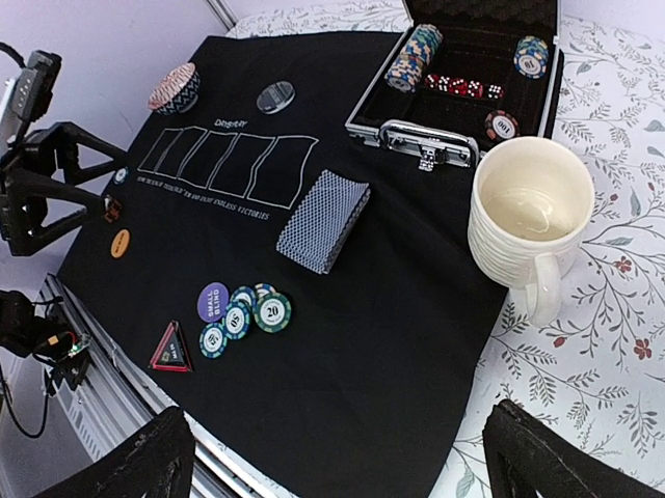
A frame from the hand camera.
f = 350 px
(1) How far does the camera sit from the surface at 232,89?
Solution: 55.5 cm
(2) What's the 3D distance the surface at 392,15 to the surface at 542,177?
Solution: 41.8 cm
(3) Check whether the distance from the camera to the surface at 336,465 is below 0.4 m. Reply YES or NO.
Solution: YES
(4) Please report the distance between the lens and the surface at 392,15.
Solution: 49.4 cm
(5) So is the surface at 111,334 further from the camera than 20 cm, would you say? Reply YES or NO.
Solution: YES
